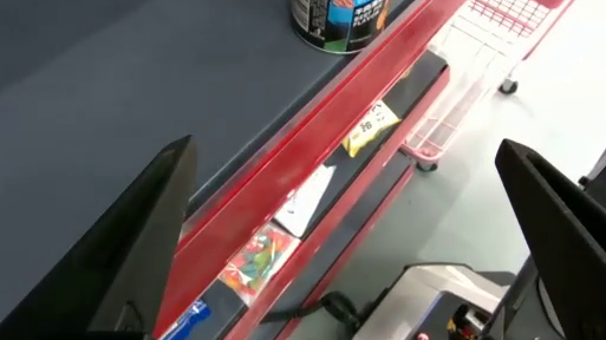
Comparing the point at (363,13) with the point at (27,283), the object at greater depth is the point at (363,13).
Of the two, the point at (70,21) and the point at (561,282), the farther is the point at (70,21).
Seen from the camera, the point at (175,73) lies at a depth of 24.7cm.
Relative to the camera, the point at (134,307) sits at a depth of 8.3cm.
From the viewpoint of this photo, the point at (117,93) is 23.8cm away.
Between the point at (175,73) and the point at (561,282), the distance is 22.9cm.
